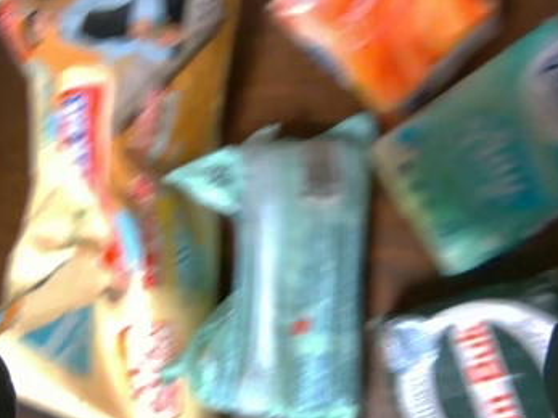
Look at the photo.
Give me the depth of the spot at pixel <148, 396>. Roughly is fine. Say it as you would aloud. -> twenty centimetres
Looking at this photo, what's the depth of the spot at pixel <187, 4>? Roughly is fine. Say it as you would aloud. -> twenty centimetres
Depth order question: does the spot at pixel <166, 314> come after the spot at pixel <541, 49> going away from the camera? -> yes
Does the spot at pixel <446, 156> lie beyond 33 centimetres of the camera? -> no
camera to the spot at pixel <219, 319> distance pls
Roughly is fine. Say it as you would aloud. -> eighteen centimetres
How far away does the spot at pixel <531, 344> sit from the point where this was shot? Roughly is fine. Say it as you would aloud. -> sixteen centimetres
